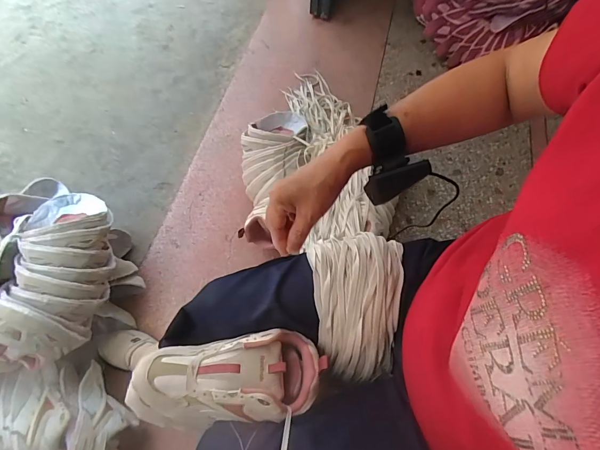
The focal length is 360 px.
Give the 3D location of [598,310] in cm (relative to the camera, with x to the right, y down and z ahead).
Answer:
(14.0, 4.0, 16.8)

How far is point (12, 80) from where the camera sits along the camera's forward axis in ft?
5.47

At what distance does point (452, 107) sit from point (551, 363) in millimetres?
263

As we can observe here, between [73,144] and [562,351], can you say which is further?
[73,144]

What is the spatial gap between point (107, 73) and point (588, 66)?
5.972ft

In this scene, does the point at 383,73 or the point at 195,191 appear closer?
the point at 195,191

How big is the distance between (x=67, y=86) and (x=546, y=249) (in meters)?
1.85

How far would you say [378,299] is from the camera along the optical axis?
0.44 meters

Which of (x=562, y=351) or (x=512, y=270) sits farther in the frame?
(x=512, y=270)

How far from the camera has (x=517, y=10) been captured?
1.26 metres

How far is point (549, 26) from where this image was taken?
130.8cm

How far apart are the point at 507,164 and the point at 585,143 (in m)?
1.11

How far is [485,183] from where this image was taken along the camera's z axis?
1.14 meters

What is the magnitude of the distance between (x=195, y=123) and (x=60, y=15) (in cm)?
148.7

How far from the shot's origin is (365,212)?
0.84 metres

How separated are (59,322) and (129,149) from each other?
0.75 metres

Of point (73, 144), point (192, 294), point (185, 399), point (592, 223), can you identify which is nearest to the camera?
point (592, 223)

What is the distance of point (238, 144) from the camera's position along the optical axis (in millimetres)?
1180

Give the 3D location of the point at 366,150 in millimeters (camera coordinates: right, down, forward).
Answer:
(68, -76, 363)

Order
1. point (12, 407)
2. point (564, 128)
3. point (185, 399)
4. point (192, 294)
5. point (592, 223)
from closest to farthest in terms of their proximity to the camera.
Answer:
point (592, 223)
point (564, 128)
point (185, 399)
point (12, 407)
point (192, 294)

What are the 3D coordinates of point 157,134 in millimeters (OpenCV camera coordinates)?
(-501, -321, 1264)

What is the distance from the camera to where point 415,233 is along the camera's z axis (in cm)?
100.4

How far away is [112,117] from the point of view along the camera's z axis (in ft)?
4.44
